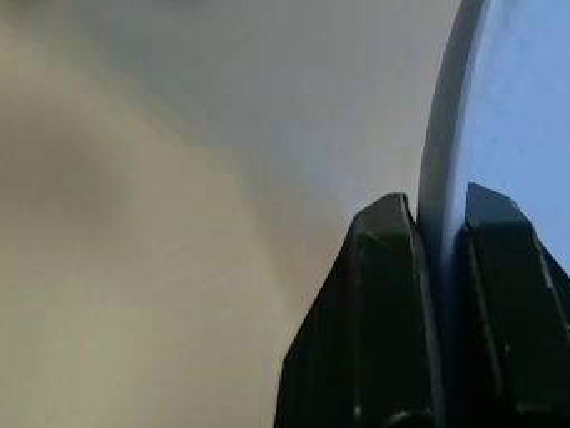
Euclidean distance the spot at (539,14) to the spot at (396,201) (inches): 2.3
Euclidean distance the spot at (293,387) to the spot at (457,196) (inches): 1.1
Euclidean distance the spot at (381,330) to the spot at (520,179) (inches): 2.4
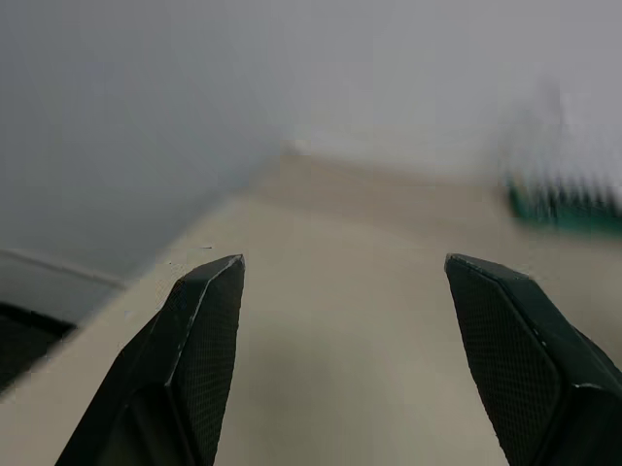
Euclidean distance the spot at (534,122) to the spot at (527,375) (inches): 23.8
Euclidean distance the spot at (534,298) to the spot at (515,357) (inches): 0.5
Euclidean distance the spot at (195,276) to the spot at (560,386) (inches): 2.6
